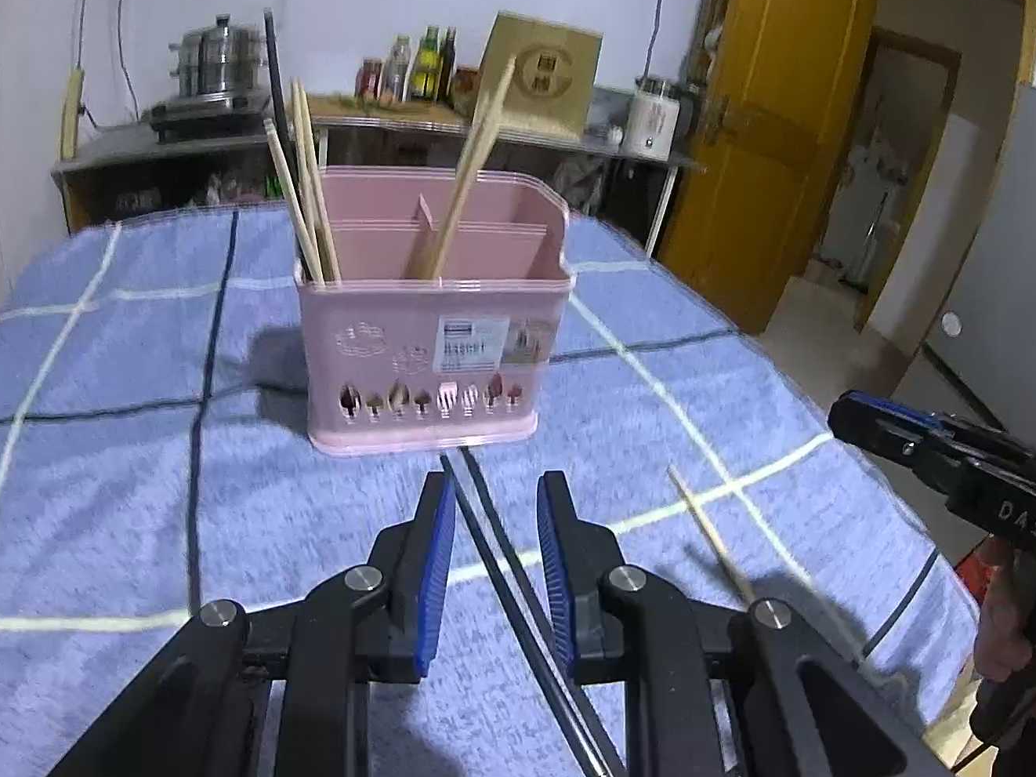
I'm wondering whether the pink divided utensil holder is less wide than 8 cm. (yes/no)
no

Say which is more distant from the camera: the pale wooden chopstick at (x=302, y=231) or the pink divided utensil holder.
the pink divided utensil holder

